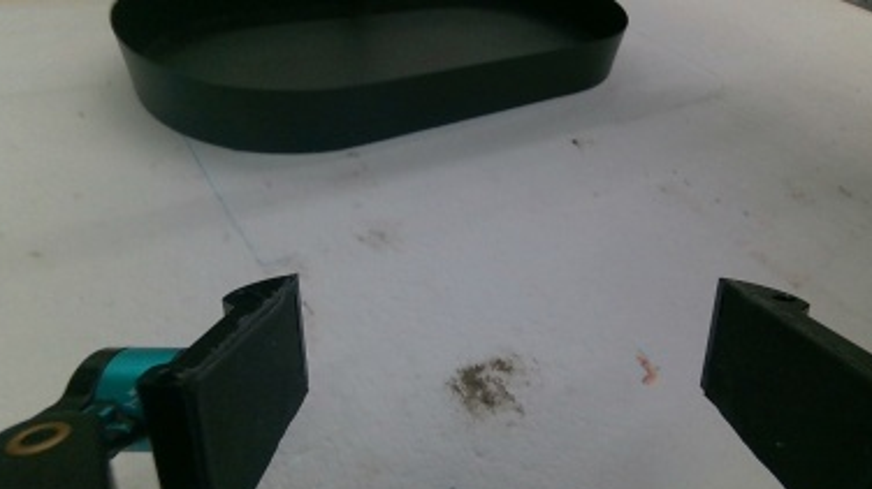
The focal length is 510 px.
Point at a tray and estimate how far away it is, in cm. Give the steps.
Pixel: (300, 75)
Edges: (131, 76), (606, 76)
Size in pixels = 606 − 131 = 475 px
Actual size ≈ 25.2 cm
Depth = focal length × actual size / size in pixels = 510 × 25.2 / 475 = 27.1 cm
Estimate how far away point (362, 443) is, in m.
0.139
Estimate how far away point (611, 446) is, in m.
0.148
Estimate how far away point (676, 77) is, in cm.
33.9
